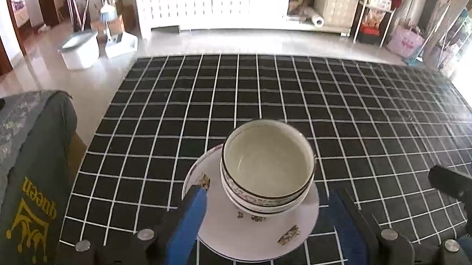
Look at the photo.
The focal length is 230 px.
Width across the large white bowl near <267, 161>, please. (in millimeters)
about 103 millimetres
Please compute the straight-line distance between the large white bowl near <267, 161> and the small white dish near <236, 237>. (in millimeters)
about 112 millimetres
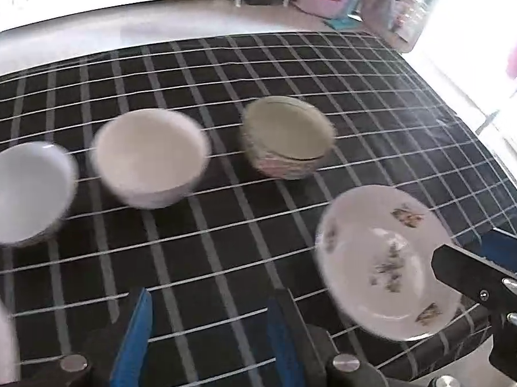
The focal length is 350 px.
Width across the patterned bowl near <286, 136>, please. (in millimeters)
about 105 millimetres
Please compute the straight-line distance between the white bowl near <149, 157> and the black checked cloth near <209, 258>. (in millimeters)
about 122 millimetres
